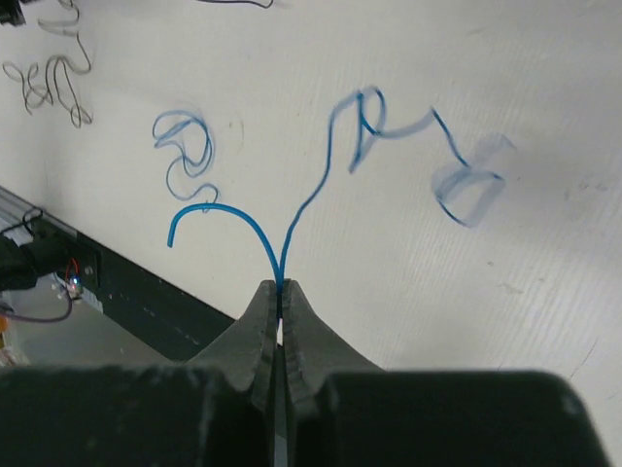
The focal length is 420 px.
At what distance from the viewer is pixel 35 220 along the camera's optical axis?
711 mm

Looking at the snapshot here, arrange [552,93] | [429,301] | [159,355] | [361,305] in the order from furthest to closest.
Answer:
[159,355], [361,305], [429,301], [552,93]

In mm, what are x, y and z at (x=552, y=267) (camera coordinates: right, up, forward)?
(180, -25, 324)

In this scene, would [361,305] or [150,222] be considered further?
[150,222]

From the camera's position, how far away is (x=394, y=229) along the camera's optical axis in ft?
1.240

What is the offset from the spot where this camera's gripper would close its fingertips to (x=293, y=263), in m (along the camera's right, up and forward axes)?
(-0.007, -0.013, 0.296)

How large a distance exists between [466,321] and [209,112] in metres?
0.328

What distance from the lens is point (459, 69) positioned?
0.318 meters

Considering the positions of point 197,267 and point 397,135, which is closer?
point 397,135

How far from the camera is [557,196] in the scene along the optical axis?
31.0 centimetres

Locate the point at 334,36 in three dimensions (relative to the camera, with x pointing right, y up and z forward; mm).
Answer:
(19, 167, 356)

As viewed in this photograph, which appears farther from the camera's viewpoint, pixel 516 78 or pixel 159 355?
pixel 159 355

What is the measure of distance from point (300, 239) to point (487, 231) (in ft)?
0.580

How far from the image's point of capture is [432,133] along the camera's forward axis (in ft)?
1.114

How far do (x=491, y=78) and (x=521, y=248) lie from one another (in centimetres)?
12.9

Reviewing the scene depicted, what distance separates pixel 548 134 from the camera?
302 mm

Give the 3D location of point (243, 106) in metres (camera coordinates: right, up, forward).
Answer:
(-0.070, 0.129, 0.421)

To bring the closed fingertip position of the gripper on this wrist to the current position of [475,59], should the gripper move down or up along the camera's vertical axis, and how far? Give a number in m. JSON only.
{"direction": "up", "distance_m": 0.145}

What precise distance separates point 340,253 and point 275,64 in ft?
0.621

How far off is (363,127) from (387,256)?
117mm

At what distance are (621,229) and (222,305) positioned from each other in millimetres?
406

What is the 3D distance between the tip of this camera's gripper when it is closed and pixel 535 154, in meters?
0.247

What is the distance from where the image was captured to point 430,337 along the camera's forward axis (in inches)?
15.32

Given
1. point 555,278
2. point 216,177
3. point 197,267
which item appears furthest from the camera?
point 197,267

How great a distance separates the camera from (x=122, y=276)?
0.623 metres

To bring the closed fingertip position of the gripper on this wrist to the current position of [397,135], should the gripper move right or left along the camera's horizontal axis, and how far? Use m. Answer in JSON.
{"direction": "right", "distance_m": 0.083}

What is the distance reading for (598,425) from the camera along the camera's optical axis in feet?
1.111
